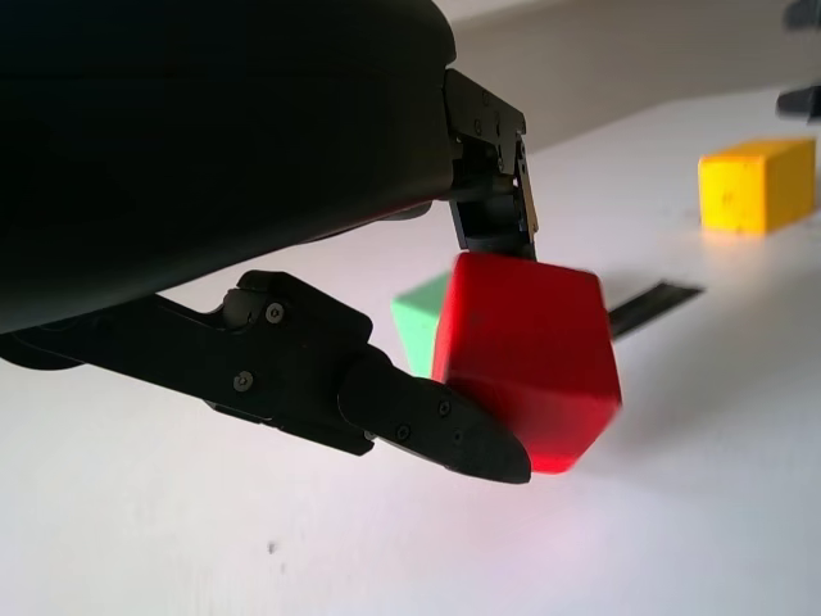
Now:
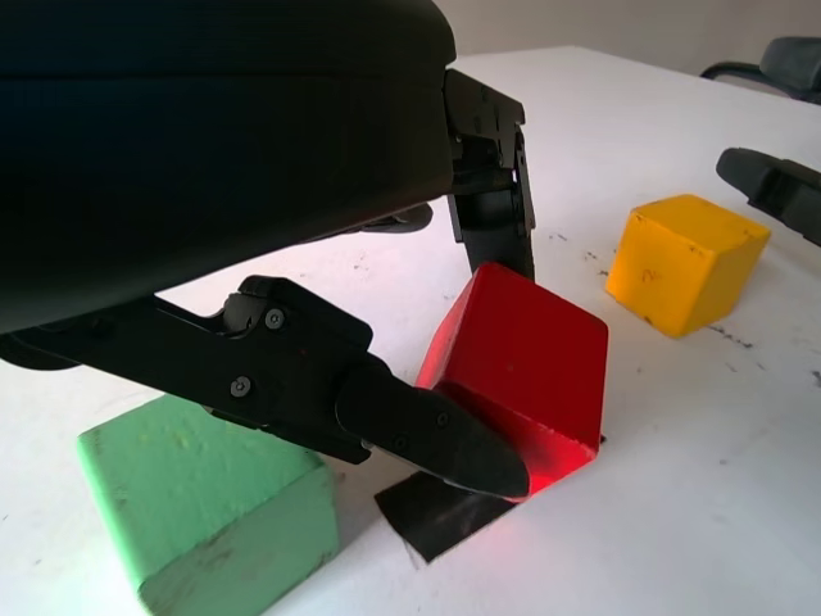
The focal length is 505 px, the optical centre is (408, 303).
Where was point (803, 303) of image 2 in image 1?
out of view
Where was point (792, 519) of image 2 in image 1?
out of view
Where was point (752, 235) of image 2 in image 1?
[797, 144]
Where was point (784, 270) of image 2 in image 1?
out of view
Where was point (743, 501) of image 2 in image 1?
out of view
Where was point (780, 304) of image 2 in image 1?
out of view
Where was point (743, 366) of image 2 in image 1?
out of view
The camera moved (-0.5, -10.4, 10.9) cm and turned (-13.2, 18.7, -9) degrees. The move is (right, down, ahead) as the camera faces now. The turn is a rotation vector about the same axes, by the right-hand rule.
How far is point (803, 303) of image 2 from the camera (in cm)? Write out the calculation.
Same point in image 1: out of view, so can't triangulate
Estimated depth ~ 25.2 cm
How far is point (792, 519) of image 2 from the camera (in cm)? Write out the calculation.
Same point in image 1: out of view, so can't triangulate
Estimated depth ~ 16.4 cm
